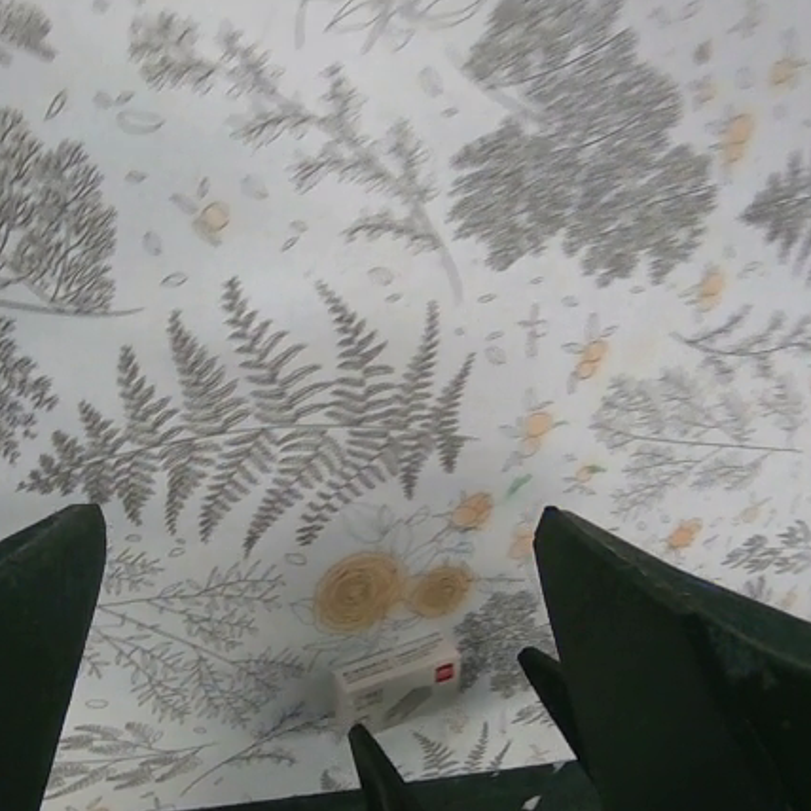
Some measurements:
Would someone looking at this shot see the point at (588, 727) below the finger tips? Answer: yes
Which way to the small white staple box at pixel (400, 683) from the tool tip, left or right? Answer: right
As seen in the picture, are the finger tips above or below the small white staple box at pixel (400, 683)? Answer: above
